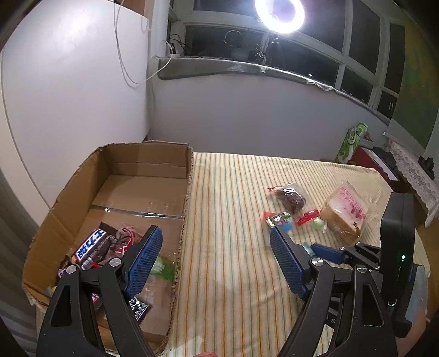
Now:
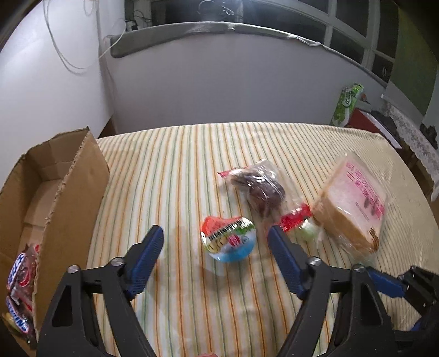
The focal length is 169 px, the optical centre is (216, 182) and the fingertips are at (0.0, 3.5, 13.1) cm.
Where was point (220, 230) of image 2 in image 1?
[274, 216]
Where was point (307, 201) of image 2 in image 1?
[316, 207]
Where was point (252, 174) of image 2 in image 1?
[288, 189]
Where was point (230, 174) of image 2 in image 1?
[274, 189]
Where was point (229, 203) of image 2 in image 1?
[274, 206]
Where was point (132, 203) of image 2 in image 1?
[213, 201]
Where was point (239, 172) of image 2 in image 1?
[280, 188]
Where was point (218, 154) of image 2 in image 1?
[264, 177]
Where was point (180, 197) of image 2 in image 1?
[245, 200]
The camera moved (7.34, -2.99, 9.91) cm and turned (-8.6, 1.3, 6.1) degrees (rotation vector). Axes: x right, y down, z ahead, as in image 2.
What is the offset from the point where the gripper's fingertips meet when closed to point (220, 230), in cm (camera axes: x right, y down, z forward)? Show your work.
Match in image 1: (274, 216)
Lens distortion: too large to triangulate
Depth: about 12.1 cm
Right of the camera = (x - centre x) * depth / focal length = (220 - 216) * 12.1 / 169 = 0.3 cm
Down from the camera = (y - centre y) * depth / focal length = (230 - 182) * 12.1 / 169 = 3.4 cm
From the fingertips = (right, down, depth) - fingertips = (0.3, 3.4, 12.1) - (0.0, 3.5, 13.1) = (0.3, -0.1, -1.0) cm
Between the fingers? yes
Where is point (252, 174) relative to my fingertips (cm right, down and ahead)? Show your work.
Match in image 1: (288, 189)
Lens distortion: too large to triangulate
Depth: about 14.7 cm
Right of the camera = (x - centre x) * depth / focal length = (252 - 216) * 14.7 / 169 = 3.1 cm
Down from the camera = (y - centre y) * depth / focal length = (174 - 182) * 14.7 / 169 = -0.7 cm
From the fingertips = (right, down, depth) - fingertips = (3.1, -0.7, 14.7) - (0.0, 3.5, 13.1) = (3.1, -4.2, 1.6) cm
Between the fingers? no
